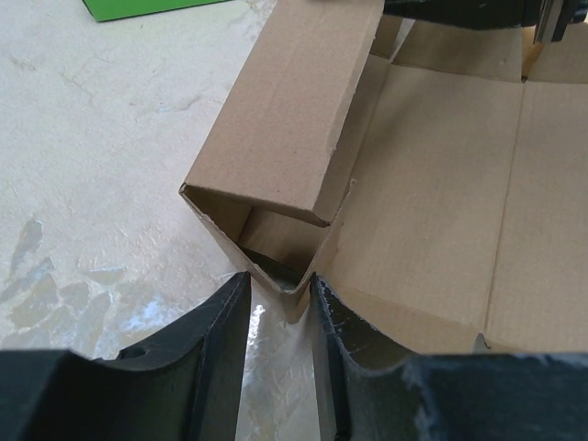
Given pixel [422, 16] and pixel [373, 123], return the one farther from the camera. Tell me briefly. Pixel [373, 123] is the more distant one.
What's the camera depth reading for pixel [370, 84]? Tell me briefly. About 249 millimeters.
Tell me the distance from the viewpoint to pixel [544, 295]. Tell me briefly. Maybe 198 millimeters.
Where along the depth axis is pixel [427, 99], counting from the camera? Tell me briefly. 246 millimeters from the camera.
Tell me which of pixel [206, 148] and pixel [227, 24] sits nearer to the lens. Tell me briefly. Pixel [206, 148] is closer to the camera.
